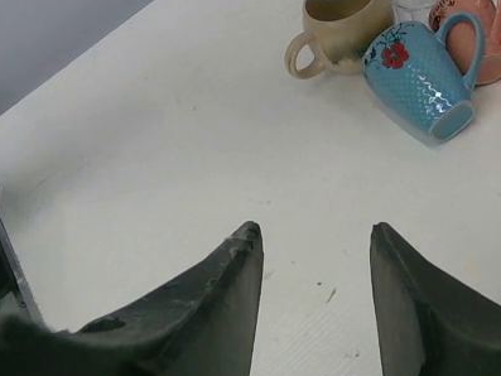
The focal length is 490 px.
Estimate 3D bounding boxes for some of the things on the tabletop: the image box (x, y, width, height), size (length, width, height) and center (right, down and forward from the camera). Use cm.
- blue mug: [363, 13, 122, 128]; [12.0, 9.6, 8.3]; [18.0, -10.0, 45.2] cm

